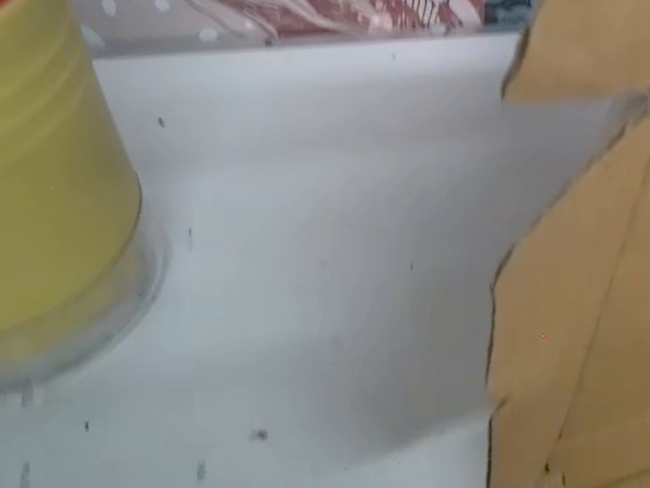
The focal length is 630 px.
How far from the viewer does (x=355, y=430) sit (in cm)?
29.9

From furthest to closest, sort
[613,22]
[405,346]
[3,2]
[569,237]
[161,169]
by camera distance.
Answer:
[161,169]
[405,346]
[3,2]
[569,237]
[613,22]

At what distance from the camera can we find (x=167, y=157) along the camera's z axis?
0.411m

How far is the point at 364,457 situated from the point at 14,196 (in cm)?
15.7

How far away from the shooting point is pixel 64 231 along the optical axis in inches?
11.11

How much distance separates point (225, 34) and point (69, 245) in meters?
0.263

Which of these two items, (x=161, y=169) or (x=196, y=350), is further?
(x=161, y=169)

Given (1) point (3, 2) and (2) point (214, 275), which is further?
(2) point (214, 275)

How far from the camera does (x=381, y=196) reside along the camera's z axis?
0.378 meters

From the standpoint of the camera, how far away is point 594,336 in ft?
0.569

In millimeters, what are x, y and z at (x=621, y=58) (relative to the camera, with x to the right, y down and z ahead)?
(51, -31, 102)

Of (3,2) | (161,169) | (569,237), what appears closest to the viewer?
(569,237)

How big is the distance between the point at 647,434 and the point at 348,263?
0.174 metres

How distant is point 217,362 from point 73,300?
0.206 ft

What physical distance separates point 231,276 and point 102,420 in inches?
3.07

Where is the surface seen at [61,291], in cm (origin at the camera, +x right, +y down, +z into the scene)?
(-9.3, 1.5, 29.7)

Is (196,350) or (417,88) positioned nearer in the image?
(196,350)

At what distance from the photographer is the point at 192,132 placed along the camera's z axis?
1.380 feet

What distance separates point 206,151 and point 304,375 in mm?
153

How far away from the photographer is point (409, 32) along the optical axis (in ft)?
1.670

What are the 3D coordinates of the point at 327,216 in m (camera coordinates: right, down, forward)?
(0.004, -0.015, 0.373)

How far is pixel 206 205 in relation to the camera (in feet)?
1.267

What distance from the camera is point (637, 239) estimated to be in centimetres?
14.4
